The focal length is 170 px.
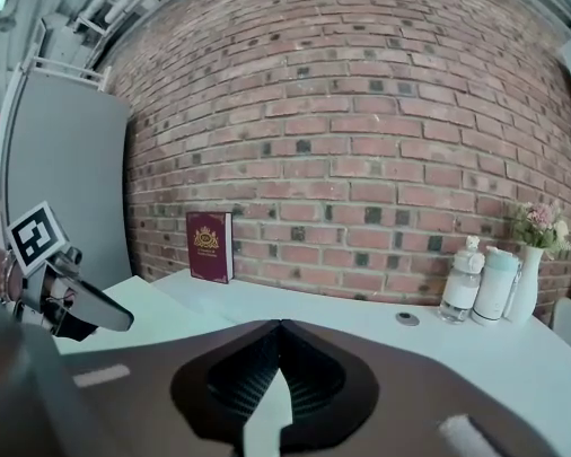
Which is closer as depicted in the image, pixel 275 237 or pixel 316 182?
pixel 316 182

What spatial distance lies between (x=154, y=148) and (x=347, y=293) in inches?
35.47

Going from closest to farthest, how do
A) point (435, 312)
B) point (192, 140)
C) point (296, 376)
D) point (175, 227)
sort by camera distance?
point (296, 376) < point (435, 312) < point (192, 140) < point (175, 227)

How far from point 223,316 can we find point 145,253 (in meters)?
0.63

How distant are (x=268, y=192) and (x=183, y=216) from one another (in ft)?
1.13

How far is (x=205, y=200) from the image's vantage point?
52.9 centimetres

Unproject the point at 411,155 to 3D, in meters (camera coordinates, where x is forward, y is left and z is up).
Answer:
(0.351, -0.311, 0.184)

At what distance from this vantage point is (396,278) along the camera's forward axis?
397 mm

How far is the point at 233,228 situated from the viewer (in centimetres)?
51.3

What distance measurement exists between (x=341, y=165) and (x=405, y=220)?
213 millimetres

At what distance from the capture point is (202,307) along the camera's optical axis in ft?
1.23

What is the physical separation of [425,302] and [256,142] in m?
0.66

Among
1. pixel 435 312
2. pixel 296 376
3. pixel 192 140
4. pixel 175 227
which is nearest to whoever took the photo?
pixel 296 376

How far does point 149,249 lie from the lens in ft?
2.16

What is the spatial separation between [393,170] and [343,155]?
0.13 metres

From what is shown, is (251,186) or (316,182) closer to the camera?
(316,182)

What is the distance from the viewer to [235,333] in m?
0.08

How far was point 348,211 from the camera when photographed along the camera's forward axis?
0.41 m

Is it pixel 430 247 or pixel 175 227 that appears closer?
pixel 430 247

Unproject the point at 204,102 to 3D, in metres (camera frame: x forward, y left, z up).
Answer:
(0.483, 0.276, 0.441)

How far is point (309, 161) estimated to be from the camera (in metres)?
0.42

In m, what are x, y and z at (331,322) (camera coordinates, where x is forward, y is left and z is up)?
(0.341, -0.102, -0.207)

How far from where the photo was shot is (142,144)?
59.6 cm
